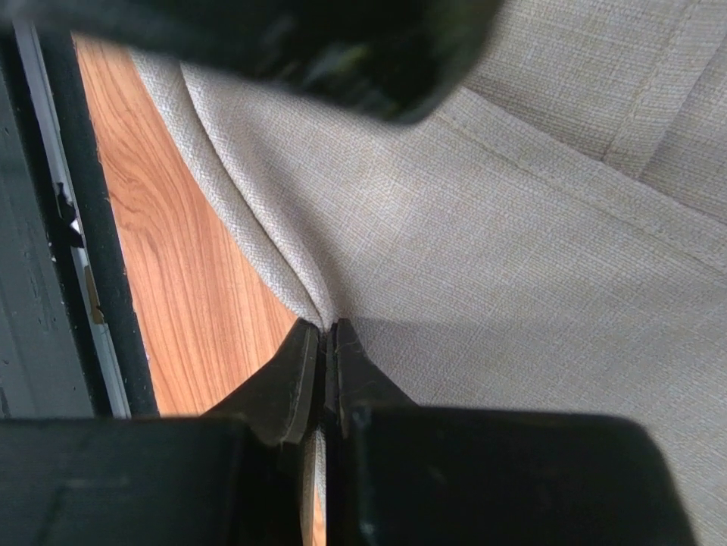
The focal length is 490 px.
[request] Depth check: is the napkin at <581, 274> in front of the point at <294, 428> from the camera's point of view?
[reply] No
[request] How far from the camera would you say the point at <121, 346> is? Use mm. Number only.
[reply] 230
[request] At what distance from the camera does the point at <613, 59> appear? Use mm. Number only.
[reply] 123
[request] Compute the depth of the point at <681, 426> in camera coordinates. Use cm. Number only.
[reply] 14.2
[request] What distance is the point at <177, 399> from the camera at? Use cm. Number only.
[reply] 20.9
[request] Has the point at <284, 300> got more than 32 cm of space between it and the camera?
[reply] No
